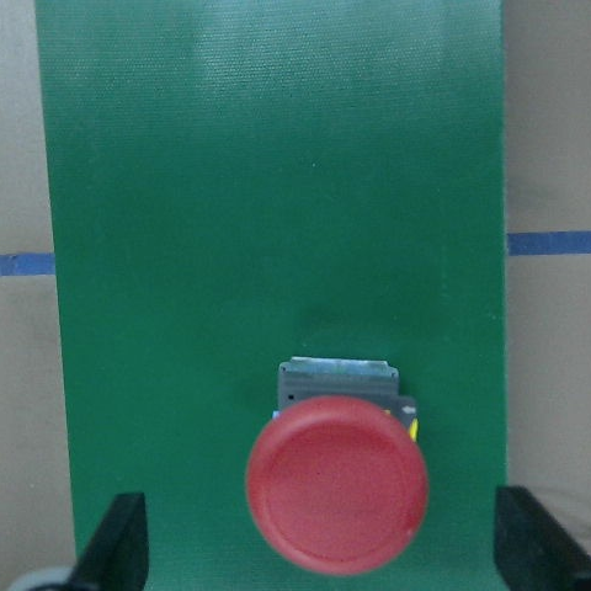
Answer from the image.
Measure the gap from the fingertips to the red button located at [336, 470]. 1.5 cm
